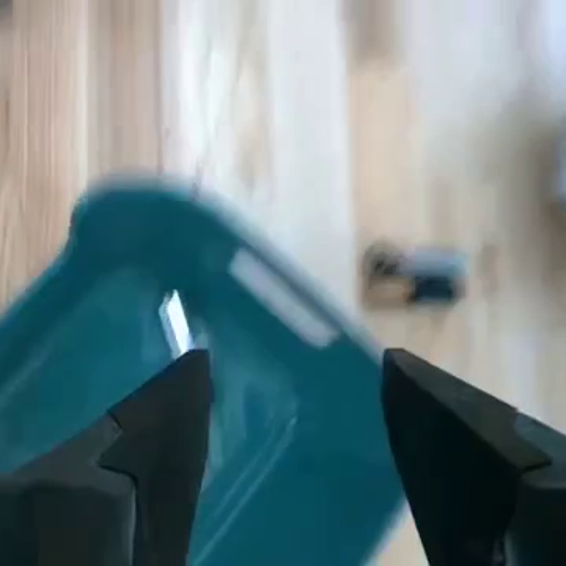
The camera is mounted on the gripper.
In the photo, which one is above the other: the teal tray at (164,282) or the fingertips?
the teal tray at (164,282)

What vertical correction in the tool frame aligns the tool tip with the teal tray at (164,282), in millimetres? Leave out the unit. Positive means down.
22

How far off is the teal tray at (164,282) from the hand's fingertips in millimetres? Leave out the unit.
125

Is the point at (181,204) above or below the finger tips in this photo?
above

